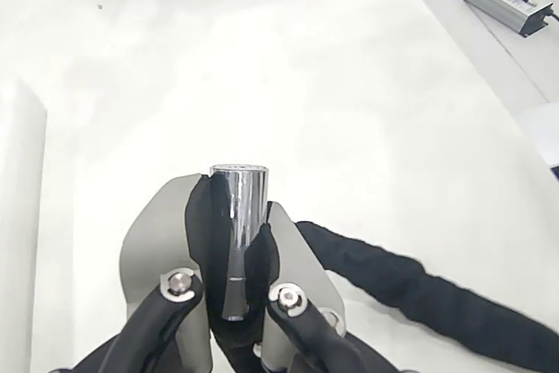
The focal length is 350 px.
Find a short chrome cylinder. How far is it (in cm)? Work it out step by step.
Position in the image: (246, 215)
Opposite edges: (240, 164), (240, 319)
Size in the image = 319 − 164 = 155 px
Real size ≈ 5.1 cm
Depth = focal length × real size ÷ size in the image = 350 × 5.1 ÷ 155 = 11.5 cm
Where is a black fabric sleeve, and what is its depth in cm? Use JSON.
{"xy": [521, 345], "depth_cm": 19.5}
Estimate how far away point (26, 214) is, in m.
0.281
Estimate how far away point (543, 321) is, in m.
0.206
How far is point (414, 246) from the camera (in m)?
0.240
